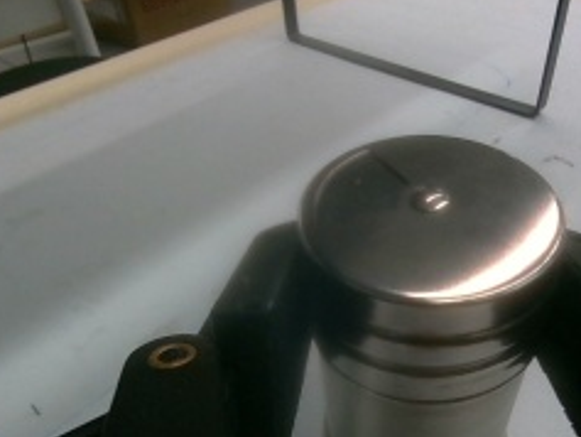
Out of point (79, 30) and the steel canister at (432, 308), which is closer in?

the steel canister at (432, 308)

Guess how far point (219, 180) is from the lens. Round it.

about 0.27 meters

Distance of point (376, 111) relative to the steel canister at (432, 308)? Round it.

about 0.27 meters

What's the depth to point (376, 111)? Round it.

about 0.31 meters

